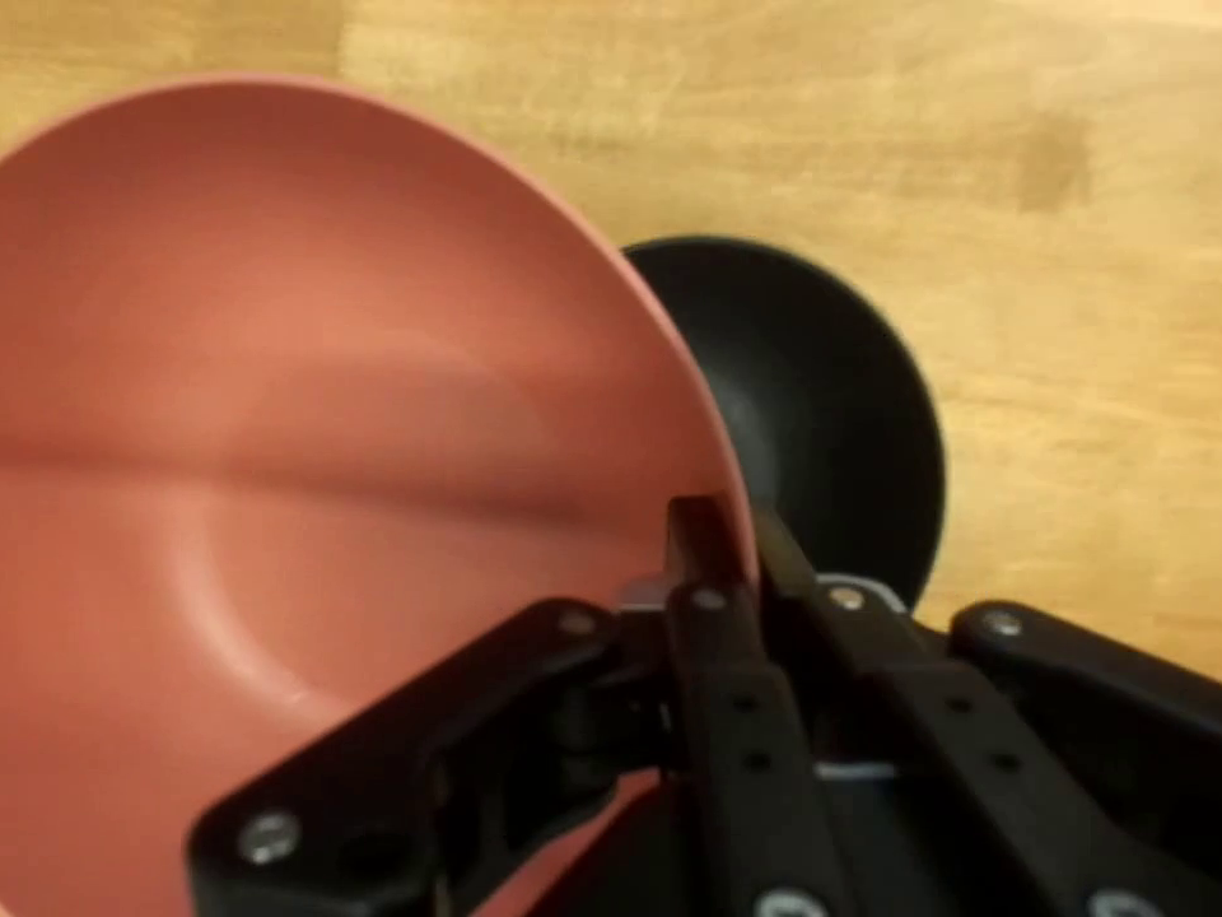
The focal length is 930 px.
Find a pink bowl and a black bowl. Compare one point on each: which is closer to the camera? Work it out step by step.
Pink bowl: at (344, 383), depth ≈ 21.4 cm
Black bowl: at (840, 408), depth ≈ 35.3 cm
Comparison: 21.4 < 35.3
Closer: pink bowl
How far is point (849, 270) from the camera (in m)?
0.38
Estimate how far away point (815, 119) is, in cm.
36.8
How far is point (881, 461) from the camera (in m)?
0.35
